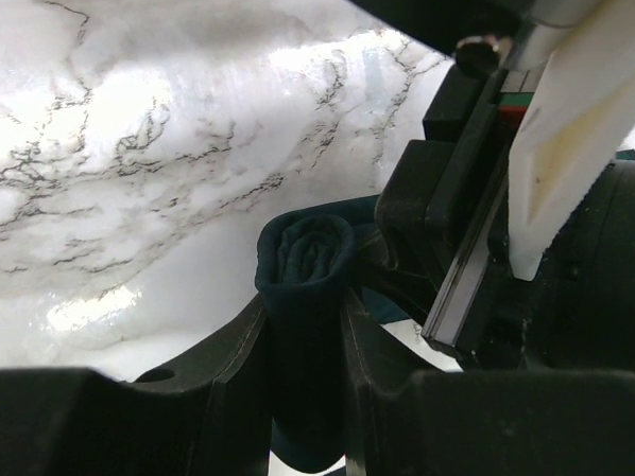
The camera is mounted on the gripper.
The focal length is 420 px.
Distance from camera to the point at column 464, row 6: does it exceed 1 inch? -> yes
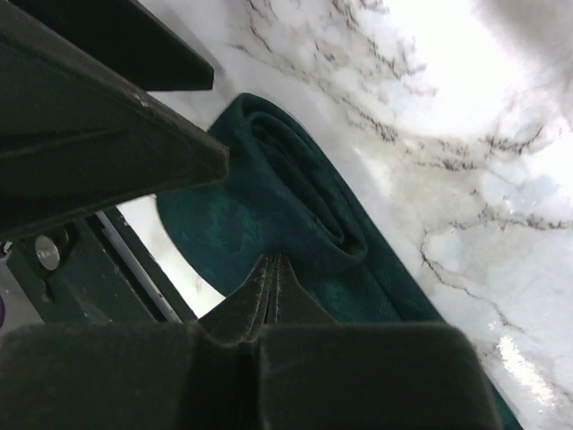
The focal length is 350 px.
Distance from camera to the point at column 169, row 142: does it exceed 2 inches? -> yes
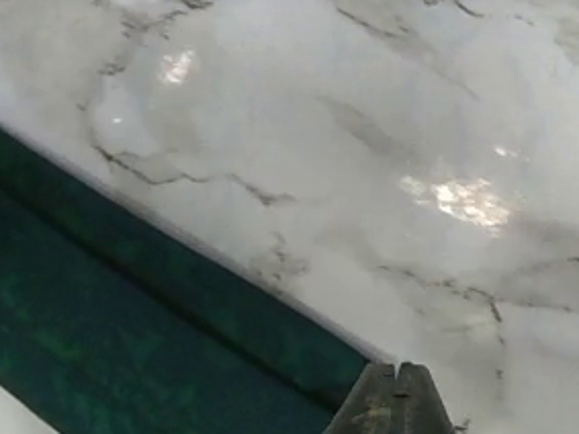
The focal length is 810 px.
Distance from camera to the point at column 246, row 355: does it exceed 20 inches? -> no
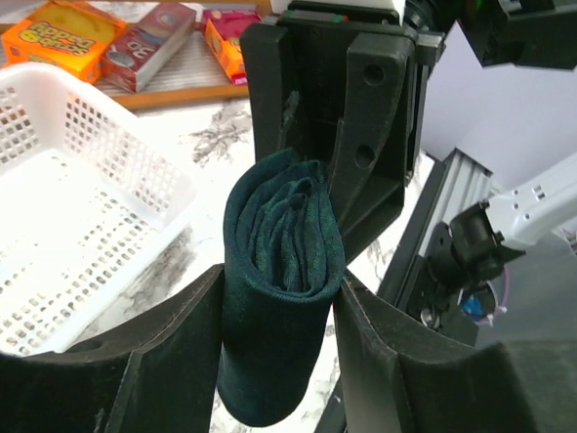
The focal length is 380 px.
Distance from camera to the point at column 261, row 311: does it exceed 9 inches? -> no
